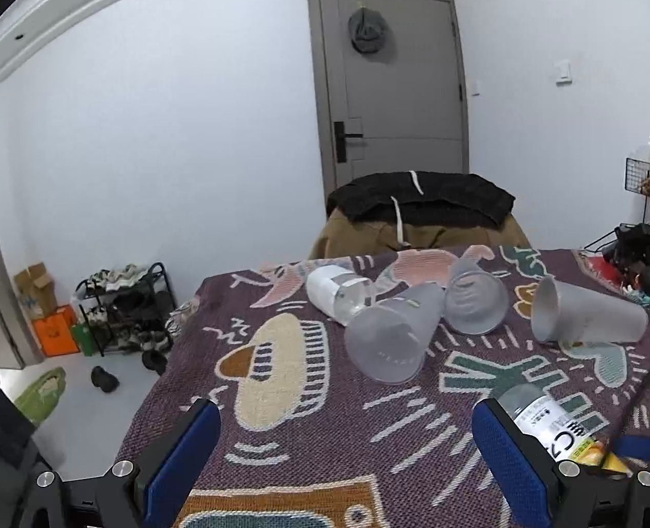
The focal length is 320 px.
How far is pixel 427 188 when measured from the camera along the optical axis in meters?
0.791

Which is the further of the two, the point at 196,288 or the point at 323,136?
the point at 196,288

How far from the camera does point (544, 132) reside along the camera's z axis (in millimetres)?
1029

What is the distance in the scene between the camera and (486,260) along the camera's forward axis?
0.563 m

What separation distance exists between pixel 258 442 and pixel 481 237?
2.228 ft

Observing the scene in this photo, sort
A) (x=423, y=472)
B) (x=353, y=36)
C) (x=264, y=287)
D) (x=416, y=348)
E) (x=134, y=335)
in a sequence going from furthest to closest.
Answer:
(x=134, y=335) > (x=353, y=36) > (x=264, y=287) > (x=416, y=348) > (x=423, y=472)

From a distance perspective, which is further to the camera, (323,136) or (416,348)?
(323,136)

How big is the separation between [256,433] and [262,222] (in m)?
1.613

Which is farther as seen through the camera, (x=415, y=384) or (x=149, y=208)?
(x=149, y=208)

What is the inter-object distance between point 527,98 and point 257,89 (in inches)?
53.02

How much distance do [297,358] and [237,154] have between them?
153.9cm

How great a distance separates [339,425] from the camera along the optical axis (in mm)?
267

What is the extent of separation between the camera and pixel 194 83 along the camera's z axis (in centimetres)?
147.4

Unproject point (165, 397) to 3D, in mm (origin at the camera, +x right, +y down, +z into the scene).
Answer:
(-171, 133, 282)

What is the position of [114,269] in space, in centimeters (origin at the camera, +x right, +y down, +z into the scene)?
(-139.9, -1.6, 177.4)

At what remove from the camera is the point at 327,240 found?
2.593ft

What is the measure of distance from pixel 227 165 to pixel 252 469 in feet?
5.526

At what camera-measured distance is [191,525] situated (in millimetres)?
168

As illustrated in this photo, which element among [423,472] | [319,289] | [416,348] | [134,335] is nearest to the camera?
[423,472]

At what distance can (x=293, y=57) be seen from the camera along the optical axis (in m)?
1.486

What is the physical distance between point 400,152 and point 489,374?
1.630m

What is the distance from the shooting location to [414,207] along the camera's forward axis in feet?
2.588

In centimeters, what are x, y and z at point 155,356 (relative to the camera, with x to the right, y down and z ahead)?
(-97.2, 48.7, 156.8)
